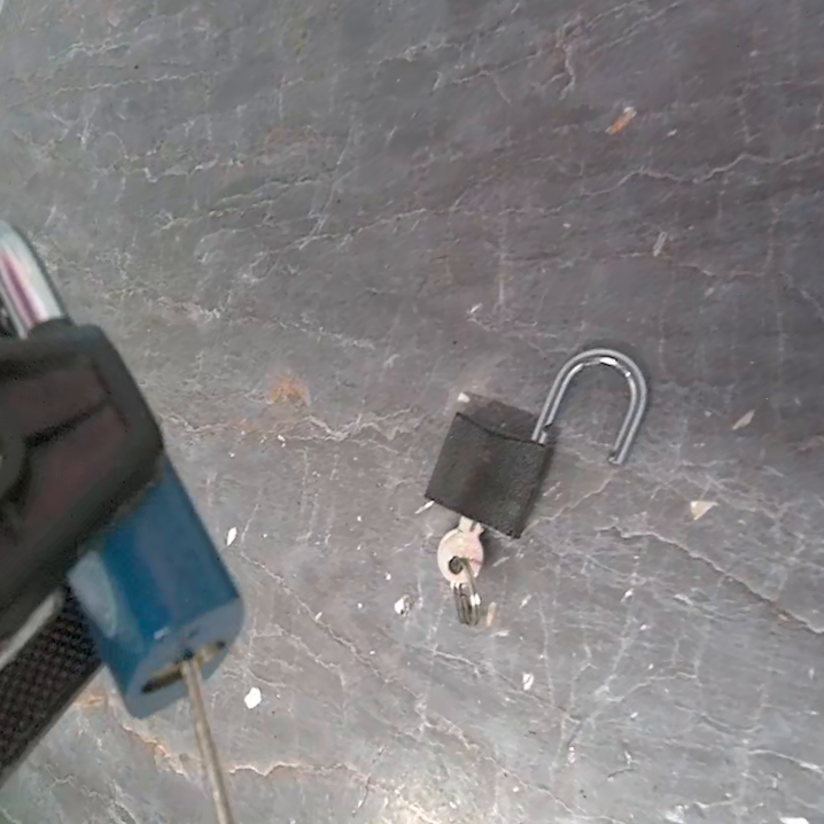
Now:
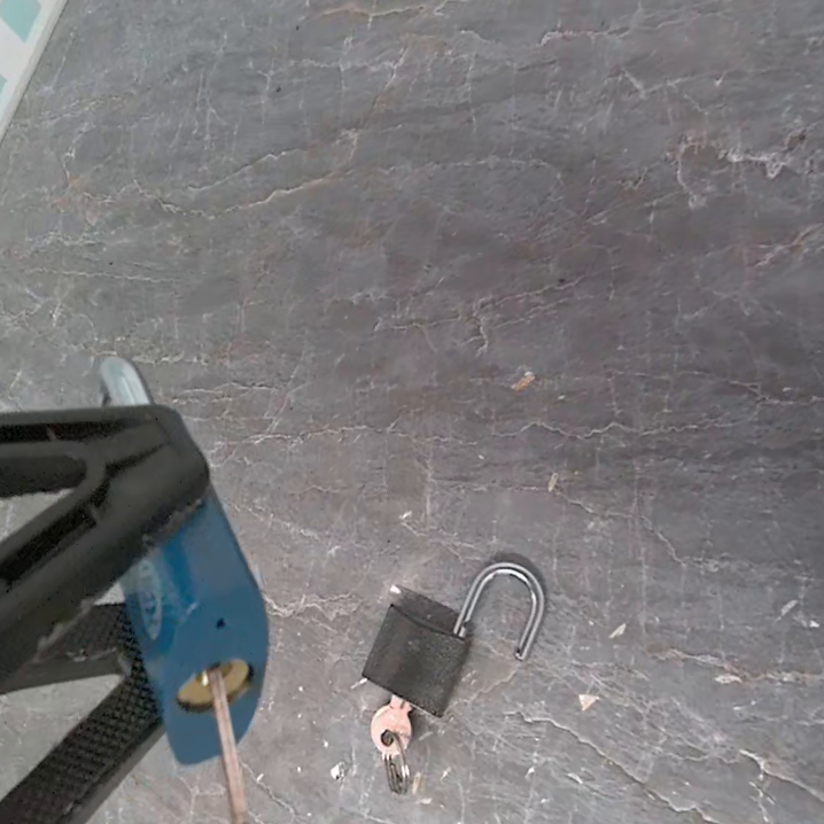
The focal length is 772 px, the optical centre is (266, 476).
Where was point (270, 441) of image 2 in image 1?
[316, 243]
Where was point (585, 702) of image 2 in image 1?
[699, 510]
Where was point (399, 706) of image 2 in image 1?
[470, 529]
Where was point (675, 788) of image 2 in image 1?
[815, 606]
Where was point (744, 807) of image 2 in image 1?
out of view
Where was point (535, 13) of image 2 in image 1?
out of view
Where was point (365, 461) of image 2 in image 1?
[425, 251]
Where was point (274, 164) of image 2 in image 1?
out of view
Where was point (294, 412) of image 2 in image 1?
[342, 205]
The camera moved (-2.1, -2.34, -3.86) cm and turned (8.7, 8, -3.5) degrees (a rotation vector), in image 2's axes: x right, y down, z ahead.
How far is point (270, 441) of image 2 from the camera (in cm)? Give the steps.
In image 1: (316, 243)
Lens distortion: small, but non-square pixels can throw off triangulation
Estimated depth ≈ 34.9 cm
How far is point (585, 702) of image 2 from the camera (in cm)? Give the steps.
In image 1: (699, 510)
Lens distortion: small, but non-square pixels can throw off triangulation
Estimated depth ≈ 26.0 cm
